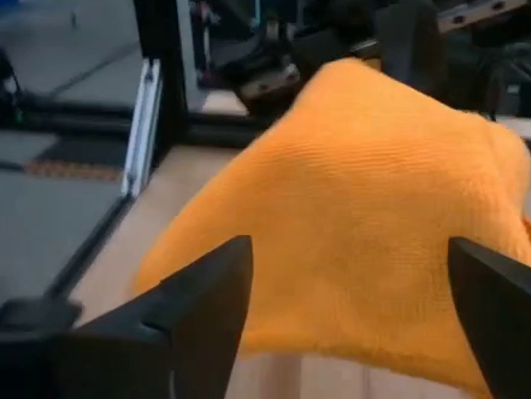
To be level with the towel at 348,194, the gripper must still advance 0.015 meters.
